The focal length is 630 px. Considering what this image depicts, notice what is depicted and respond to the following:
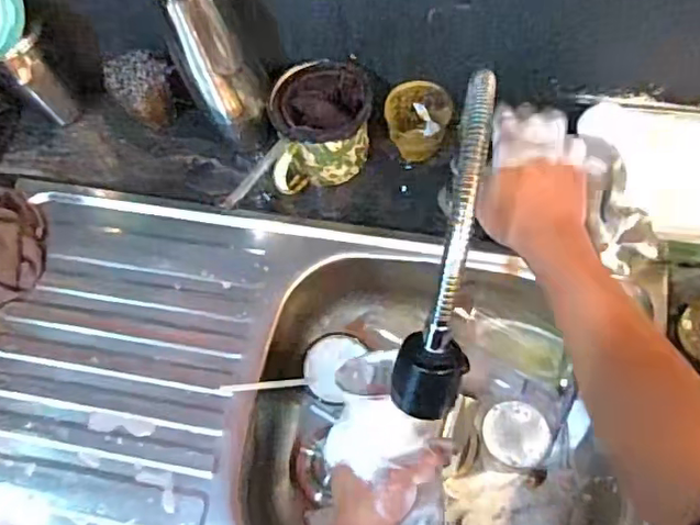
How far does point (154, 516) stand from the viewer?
0.619 metres

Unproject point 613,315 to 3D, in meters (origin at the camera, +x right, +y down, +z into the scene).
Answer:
(0.179, 0.036, 0.428)

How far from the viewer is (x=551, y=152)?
0.532 meters

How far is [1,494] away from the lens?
0.636 m

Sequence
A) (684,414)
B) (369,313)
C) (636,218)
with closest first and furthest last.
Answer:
(684,414) < (636,218) < (369,313)

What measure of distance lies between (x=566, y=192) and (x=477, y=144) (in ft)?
0.521

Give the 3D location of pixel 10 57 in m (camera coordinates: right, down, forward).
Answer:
(-0.368, -0.222, 0.684)

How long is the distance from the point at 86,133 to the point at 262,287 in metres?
0.329

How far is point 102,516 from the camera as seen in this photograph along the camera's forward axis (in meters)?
0.618

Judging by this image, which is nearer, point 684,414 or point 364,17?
point 684,414

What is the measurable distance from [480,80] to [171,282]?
0.423 metres

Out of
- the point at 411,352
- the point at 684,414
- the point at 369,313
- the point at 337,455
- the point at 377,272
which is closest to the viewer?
the point at 684,414

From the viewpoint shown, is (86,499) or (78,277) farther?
(78,277)

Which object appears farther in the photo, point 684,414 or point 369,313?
point 369,313

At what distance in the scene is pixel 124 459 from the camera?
632mm

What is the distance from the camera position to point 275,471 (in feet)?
2.269

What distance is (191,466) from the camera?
2.038 feet

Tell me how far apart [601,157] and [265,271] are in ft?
1.196

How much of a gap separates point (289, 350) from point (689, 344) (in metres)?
0.428

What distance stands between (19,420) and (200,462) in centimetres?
19.7

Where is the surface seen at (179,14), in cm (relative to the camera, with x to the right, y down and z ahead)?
(-15.4, -22.4, 57.0)

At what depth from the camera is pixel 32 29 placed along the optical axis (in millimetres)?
684

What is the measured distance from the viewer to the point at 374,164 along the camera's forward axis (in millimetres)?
731
